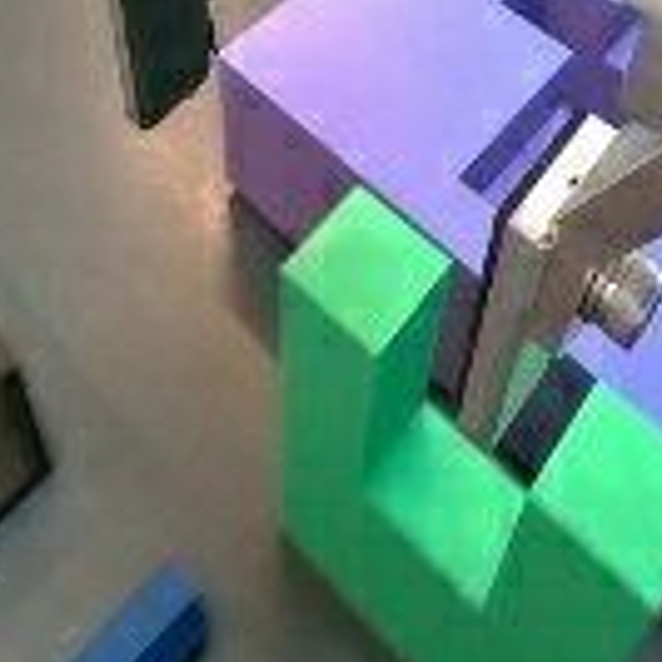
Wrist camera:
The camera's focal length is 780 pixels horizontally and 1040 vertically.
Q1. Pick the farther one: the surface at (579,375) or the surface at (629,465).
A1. The surface at (579,375).

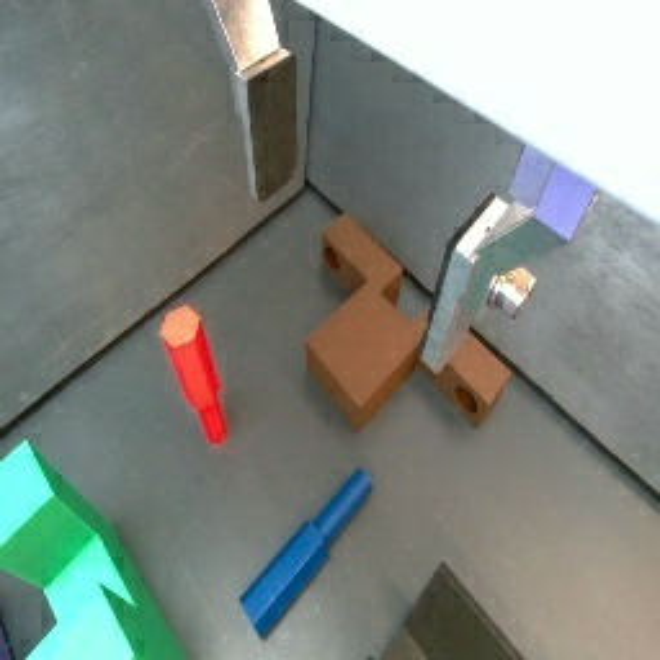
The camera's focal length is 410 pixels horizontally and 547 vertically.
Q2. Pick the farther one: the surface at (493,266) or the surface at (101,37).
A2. The surface at (101,37).

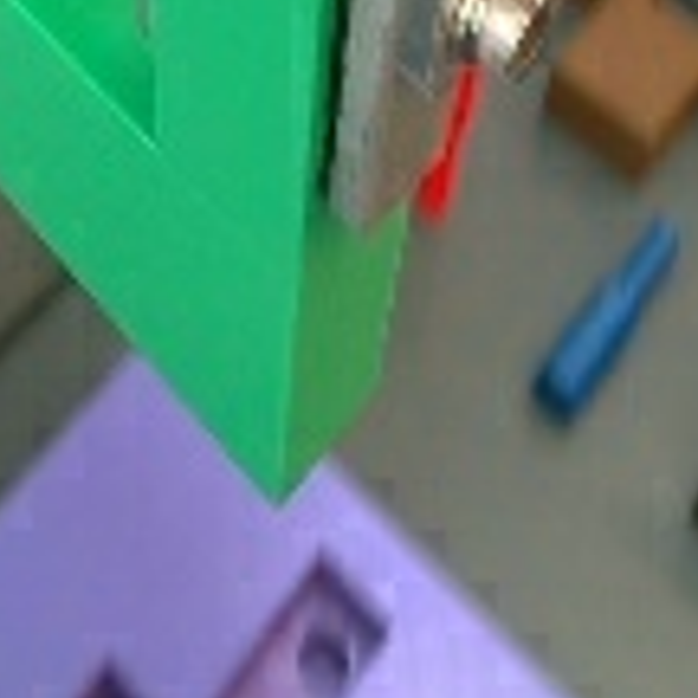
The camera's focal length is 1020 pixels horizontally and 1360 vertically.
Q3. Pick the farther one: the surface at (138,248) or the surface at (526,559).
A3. The surface at (526,559).

